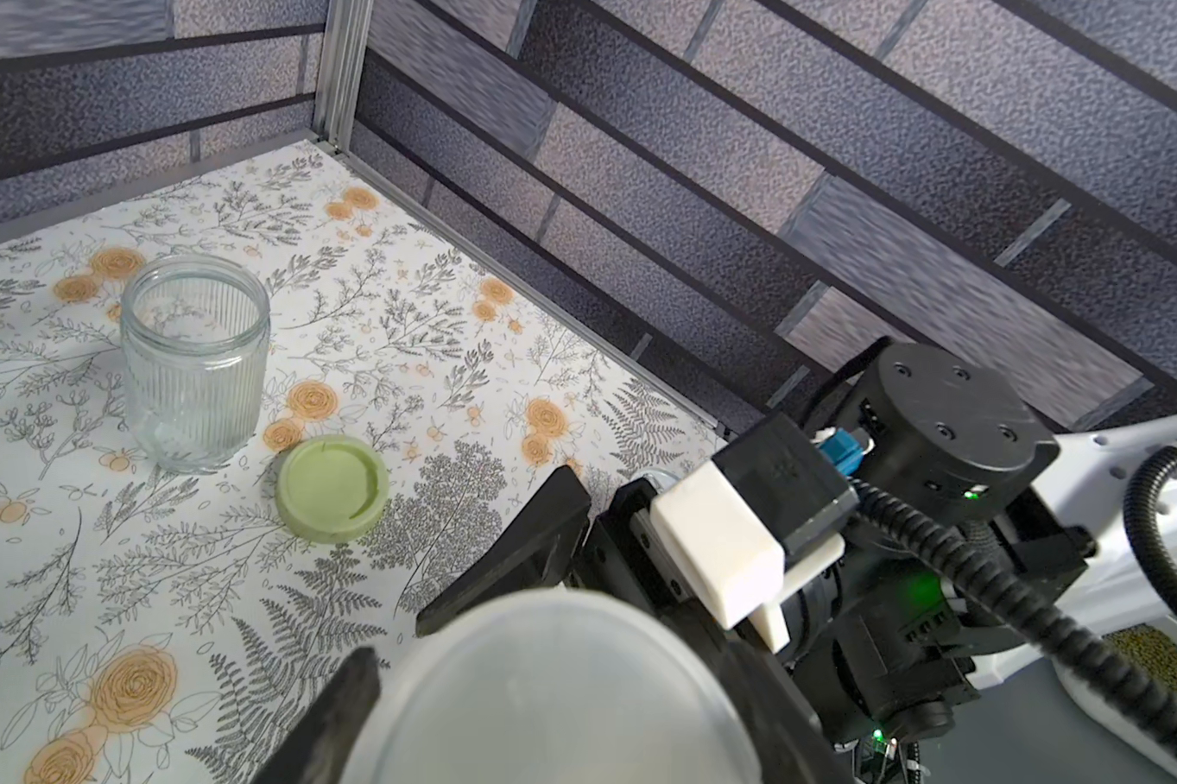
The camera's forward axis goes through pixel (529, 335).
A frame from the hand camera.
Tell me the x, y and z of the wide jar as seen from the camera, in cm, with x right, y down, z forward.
-20.7, -0.5, 34.9

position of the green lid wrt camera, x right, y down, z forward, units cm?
-15.9, 9.9, 44.6

